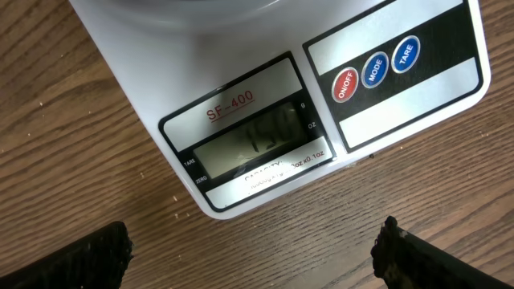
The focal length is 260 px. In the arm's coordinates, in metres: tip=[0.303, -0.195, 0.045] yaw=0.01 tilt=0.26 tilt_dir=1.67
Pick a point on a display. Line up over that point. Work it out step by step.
Display: at (274, 129)
Where the gripper would land: (258, 197)
Offset right in the image ≈ 0.007 m
Offset up in the image ≈ 0.036 m
Image right, in the arm's axes = (cos(yaw), sin(yaw)) = (cos(0.01), sin(0.01)) = (1.000, 0.010)
Image up, in the arm's axes = (-sin(yaw), cos(yaw)) = (-0.010, 1.000)
Move = offset right × image right + offset up × image up = 0.007 × (1.000, 0.010) + 0.036 × (-0.010, 1.000) = (0.007, 0.036) m
Goal = tip + move = (0.303, -0.195) + (0.007, 0.036) = (0.310, -0.159) m
Distance to move = √(0.007² + 0.036²) = 0.037 m
Lined up before moving (within 0.02 m)? 0.037 ≥ 0.02, so no
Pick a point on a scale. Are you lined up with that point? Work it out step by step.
Scale: at (277, 87)
Where the gripper would land: (258, 197)
Offset right in the image ≈ 0.008 m
Offset up in the image ≈ 0.055 m
Image right, in the arm's axes = (cos(yaw), sin(yaw)) = (cos(0.01), sin(0.01)) = (1.000, 0.010)
Image up, in the arm's axes = (-sin(yaw), cos(yaw)) = (-0.010, 1.000)
Move = offset right × image right + offset up × image up = 0.008 × (1.000, 0.010) + 0.055 × (-0.010, 1.000) = (0.007, 0.055) m
Goal = tip + move = (0.303, -0.195) + (0.007, 0.055) = (0.310, -0.140) m
Distance to move = √(0.007² + 0.055²) = 0.055 m
Lined up (within 0.02 m)? 0.055 ≥ 0.02, so no
